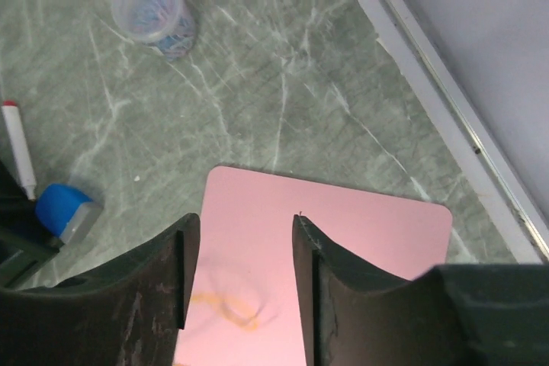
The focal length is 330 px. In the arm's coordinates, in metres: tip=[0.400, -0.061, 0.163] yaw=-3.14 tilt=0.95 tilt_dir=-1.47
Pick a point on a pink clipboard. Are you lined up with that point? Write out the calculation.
Pink clipboard: pixel (242, 332)
Going straight down, the gripper lands at: (275, 213)
Error right in the image ≈ -0.031 m
Error up in the image ≈ -0.108 m
Image right, in the arm's axes = (cos(yaw), sin(yaw)) = (cos(-3.14), sin(-3.14)) = (-1.000, -0.002)
Image up, in the arm's axes = (-sin(yaw), cos(yaw)) = (0.002, -1.000)
Move = error right × image right + error up × image up = -0.031 × (-1.000, -0.002) + (-0.108) × (0.002, -1.000) = (0.031, 0.108) m
Target = tip + move = (0.400, -0.061) + (0.031, 0.108) = (0.431, 0.047) m
Length of the move = √(0.031² + 0.108²) = 0.112 m
Lined up (within 0.02 m)? 0.112 ≥ 0.02, so no
